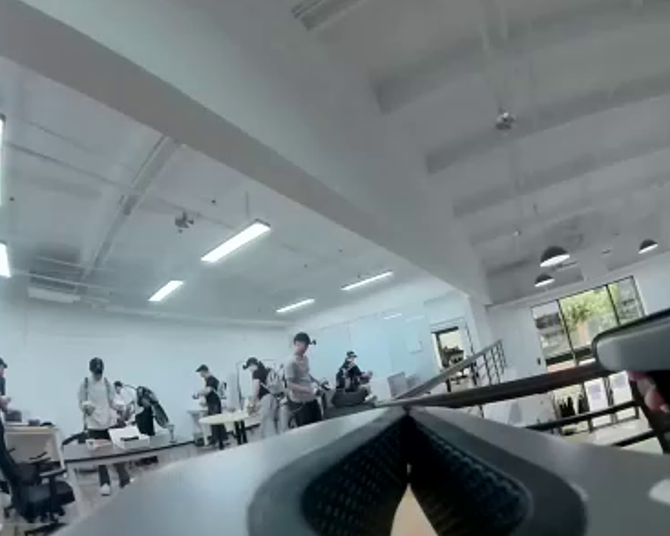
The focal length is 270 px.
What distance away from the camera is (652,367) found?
0.082 m

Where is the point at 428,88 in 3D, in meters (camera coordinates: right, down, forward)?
(0.857, -1.879, 2.461)

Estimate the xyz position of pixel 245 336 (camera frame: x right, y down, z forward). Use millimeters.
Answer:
(-2481, 1831, 7597)

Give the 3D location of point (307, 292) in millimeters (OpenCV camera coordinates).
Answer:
(-765, 676, 7788)

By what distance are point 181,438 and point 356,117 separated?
272.97 inches

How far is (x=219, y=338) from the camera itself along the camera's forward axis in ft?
23.233

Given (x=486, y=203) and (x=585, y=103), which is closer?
(x=585, y=103)

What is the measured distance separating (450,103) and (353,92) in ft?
4.515

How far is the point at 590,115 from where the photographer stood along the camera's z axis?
102.83 inches

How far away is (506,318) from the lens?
6.465 metres

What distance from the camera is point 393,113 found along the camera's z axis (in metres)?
2.957

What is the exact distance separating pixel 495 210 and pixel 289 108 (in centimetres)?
496.3

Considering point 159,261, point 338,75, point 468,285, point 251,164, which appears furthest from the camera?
point 159,261

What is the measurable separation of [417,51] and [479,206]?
3405mm

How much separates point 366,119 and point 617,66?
130.12 inches

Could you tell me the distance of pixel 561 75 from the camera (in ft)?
7.119

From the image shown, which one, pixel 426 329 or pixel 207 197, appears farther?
pixel 426 329

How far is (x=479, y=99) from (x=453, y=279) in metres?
2.625

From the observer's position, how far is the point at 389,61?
2301 millimetres

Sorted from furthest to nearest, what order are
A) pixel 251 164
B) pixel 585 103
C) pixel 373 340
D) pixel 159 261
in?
1. pixel 373 340
2. pixel 159 261
3. pixel 585 103
4. pixel 251 164

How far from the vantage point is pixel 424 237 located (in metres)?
2.845

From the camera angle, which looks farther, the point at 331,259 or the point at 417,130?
the point at 331,259

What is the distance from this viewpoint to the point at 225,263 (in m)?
6.173
